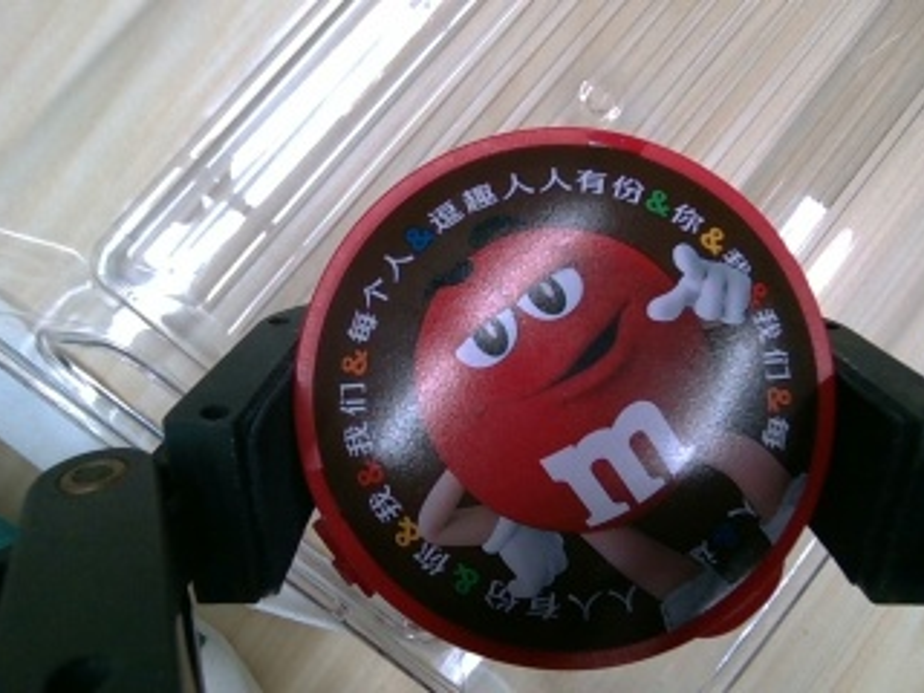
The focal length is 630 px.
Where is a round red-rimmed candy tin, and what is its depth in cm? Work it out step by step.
Position in the image: (567, 359)
Endpoints: (298, 398), (830, 398)
Size in pixels = 830 - 298 = 532 px
Real size ~ 6.5 cm
Distance from the camera = focal length * real size / size in pixels = 630 * 6.5 / 532 = 7.7 cm
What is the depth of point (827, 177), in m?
0.191
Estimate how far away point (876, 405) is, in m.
0.075
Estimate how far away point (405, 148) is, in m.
0.176
